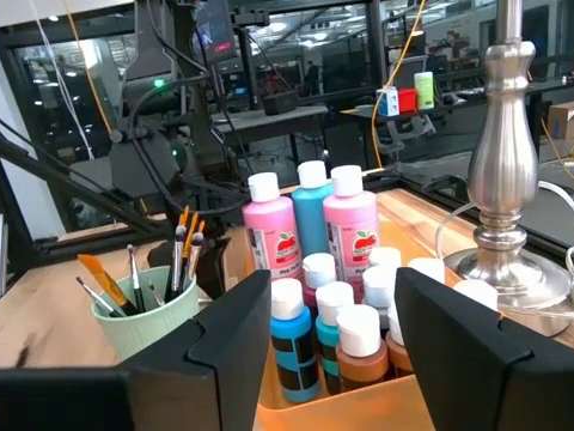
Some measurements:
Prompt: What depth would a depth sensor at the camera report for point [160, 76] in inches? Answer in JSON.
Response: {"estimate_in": 17.9}

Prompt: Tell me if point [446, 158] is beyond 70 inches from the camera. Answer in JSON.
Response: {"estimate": true}

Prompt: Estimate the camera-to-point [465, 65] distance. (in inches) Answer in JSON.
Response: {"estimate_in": 138.8}

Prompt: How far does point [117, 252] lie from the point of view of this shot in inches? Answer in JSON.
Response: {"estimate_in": 28.8}

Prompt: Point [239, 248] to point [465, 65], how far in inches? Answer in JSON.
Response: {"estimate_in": 144.4}

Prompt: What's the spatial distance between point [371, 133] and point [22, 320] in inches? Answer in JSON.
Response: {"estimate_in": 95.0}

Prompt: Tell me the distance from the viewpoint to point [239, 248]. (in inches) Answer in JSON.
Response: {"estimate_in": 25.5}

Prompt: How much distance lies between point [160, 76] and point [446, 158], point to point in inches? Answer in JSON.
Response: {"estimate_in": 140.7}

